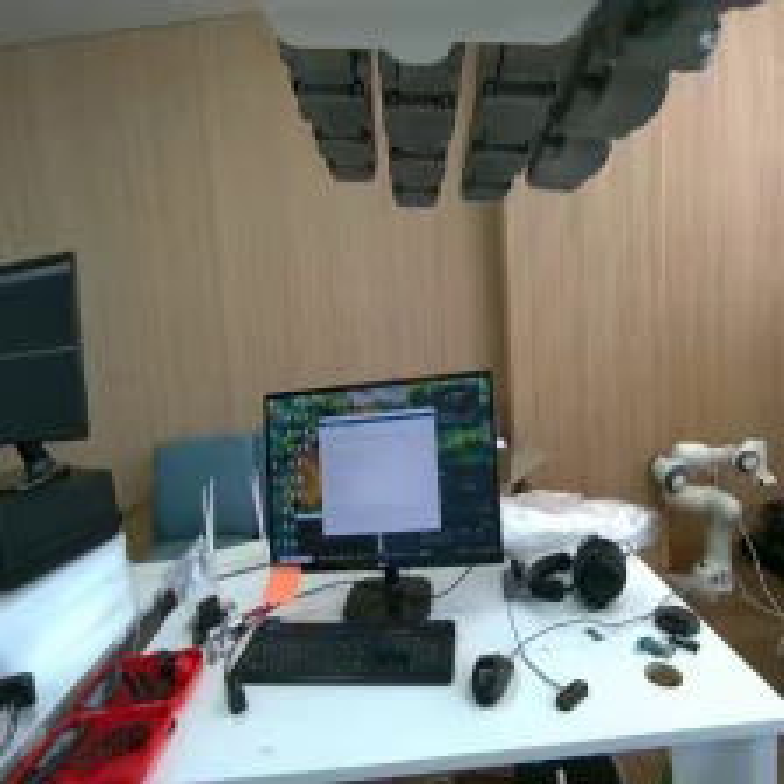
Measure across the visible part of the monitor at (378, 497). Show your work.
True size ~ 53.3 cm
Edge pixels: (266, 503), (493, 491)
Size in the image = sqrt((493 - 266)**2 + (503 - 491)**2) = 227 px
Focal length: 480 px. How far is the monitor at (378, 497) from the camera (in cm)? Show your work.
Depth = focal length * true size / size in the image = 480 * 53.3 / 227 = 112.7 cm
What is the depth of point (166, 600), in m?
1.315
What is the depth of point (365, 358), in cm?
276.8
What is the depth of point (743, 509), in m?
2.708
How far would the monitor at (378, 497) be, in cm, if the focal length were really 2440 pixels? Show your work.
Depth = focal length * true size / size in the image = 2440 * 53.3 / 227 = 572.9 cm
